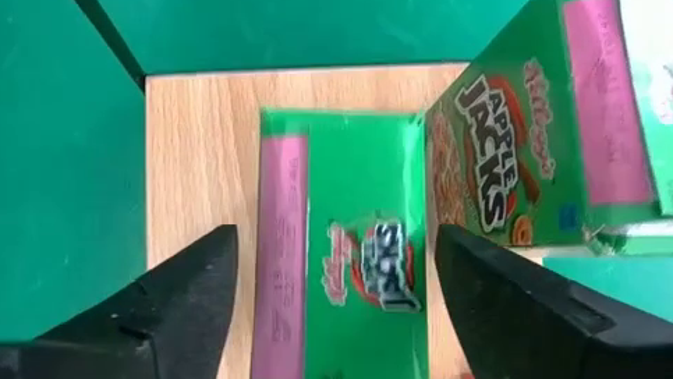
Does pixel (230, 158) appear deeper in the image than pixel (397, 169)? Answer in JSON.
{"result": true}
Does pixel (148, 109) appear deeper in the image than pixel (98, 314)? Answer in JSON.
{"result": true}
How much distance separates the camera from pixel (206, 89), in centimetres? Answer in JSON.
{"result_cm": 22.5}
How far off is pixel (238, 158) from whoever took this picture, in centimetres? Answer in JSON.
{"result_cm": 22.2}
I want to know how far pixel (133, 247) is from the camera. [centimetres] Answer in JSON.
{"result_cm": 25.2}
